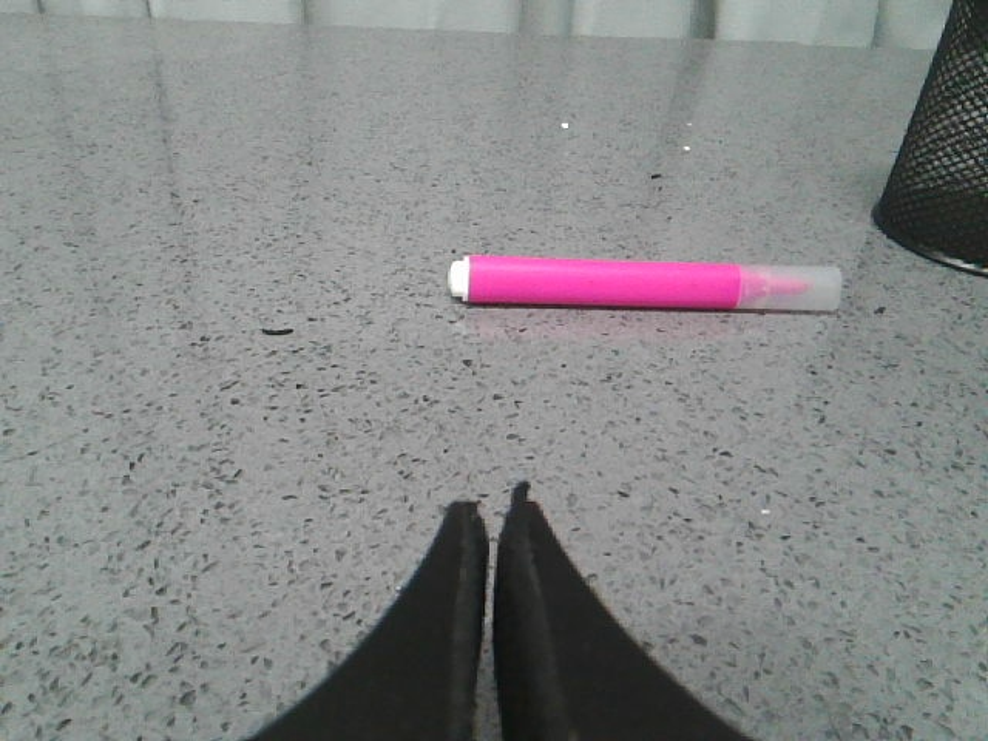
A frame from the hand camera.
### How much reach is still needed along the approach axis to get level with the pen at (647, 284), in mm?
145 millimeters.

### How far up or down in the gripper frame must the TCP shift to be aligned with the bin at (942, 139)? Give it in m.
Up 0.040 meters.

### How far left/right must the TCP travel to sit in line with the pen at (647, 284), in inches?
Right 2.1 inches.

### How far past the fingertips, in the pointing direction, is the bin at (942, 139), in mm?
208 millimeters.

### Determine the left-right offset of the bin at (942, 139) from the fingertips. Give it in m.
Right 0.178 meters.

